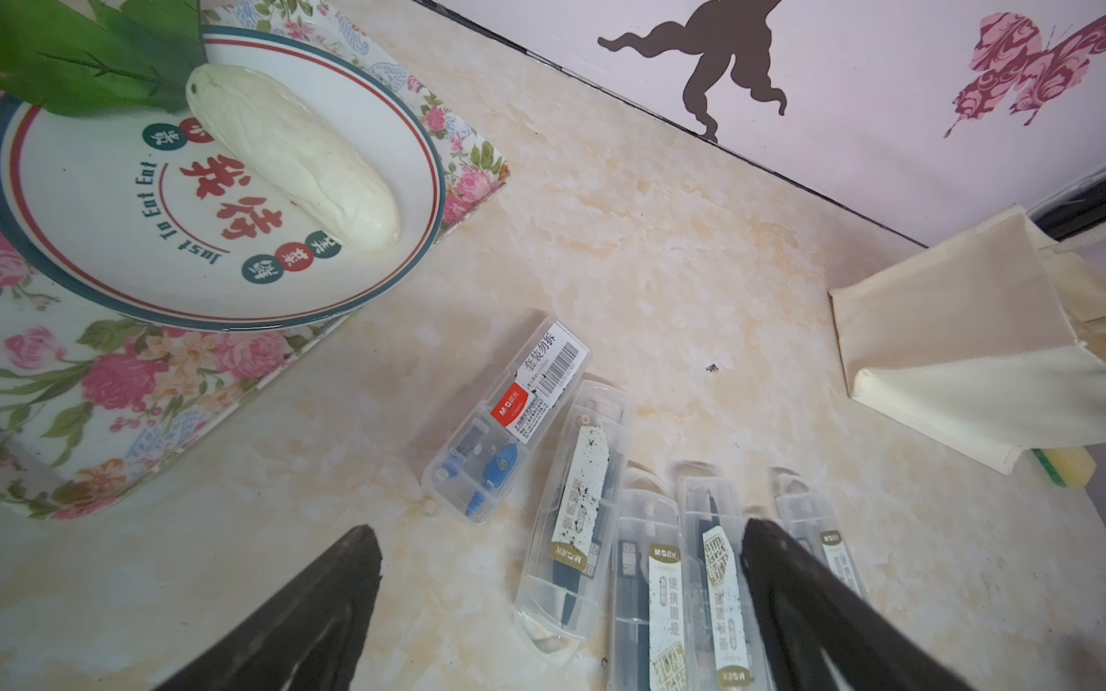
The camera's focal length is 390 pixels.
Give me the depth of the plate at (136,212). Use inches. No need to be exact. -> ~8 inches.
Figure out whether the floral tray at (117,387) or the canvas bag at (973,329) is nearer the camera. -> The floral tray.
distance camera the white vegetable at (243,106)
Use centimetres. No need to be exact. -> ~19 centimetres.
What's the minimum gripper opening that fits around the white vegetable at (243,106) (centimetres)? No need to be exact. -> ~4 centimetres.
